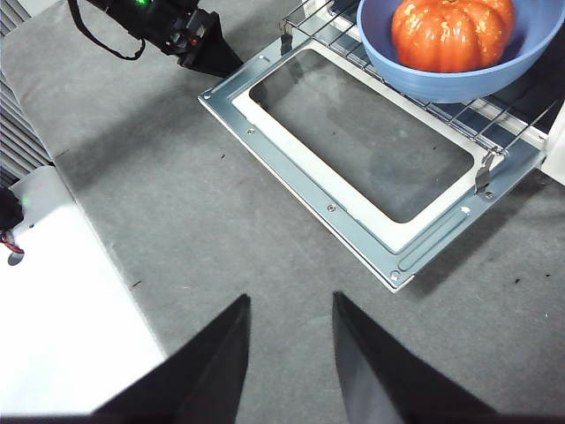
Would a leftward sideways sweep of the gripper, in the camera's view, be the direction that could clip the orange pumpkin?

no

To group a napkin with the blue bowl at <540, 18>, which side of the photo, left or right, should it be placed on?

right

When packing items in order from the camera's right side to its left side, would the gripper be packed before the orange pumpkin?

no

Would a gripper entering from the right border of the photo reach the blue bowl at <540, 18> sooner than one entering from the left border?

yes

